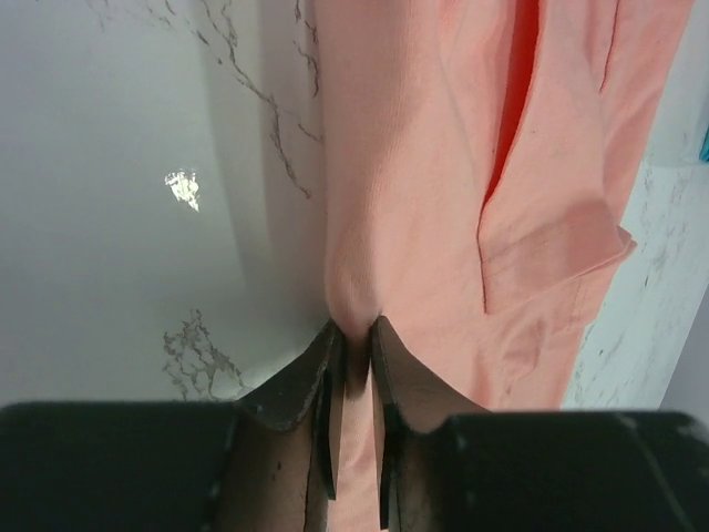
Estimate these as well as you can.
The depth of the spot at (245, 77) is 10.4 cm.
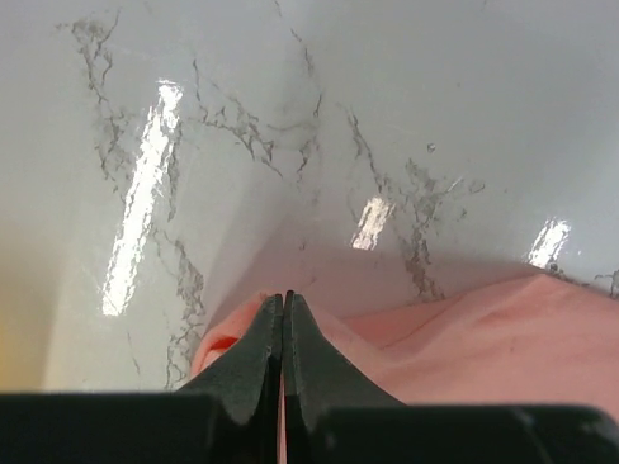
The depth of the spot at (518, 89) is 18.6 cm.
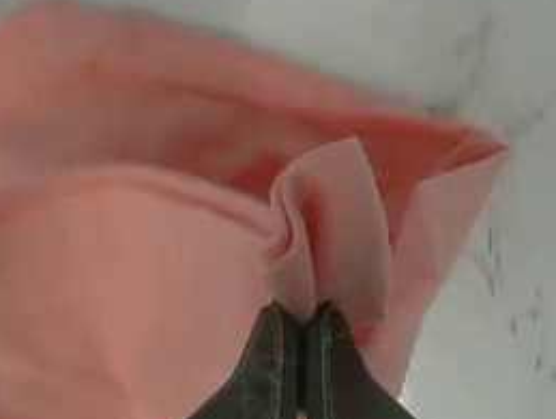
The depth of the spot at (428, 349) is 28.6 cm.
